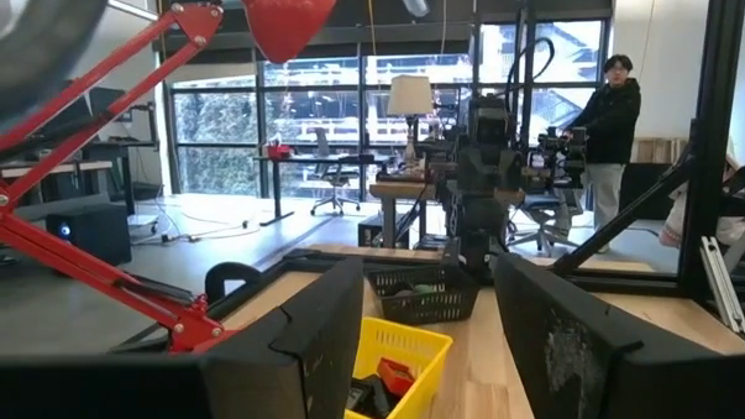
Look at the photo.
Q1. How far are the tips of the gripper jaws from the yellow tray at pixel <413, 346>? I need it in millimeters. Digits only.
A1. 357

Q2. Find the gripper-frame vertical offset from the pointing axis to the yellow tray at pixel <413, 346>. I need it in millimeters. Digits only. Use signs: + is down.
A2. 245

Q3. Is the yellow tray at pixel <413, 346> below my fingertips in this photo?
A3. yes

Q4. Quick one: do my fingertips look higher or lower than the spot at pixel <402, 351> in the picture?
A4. higher

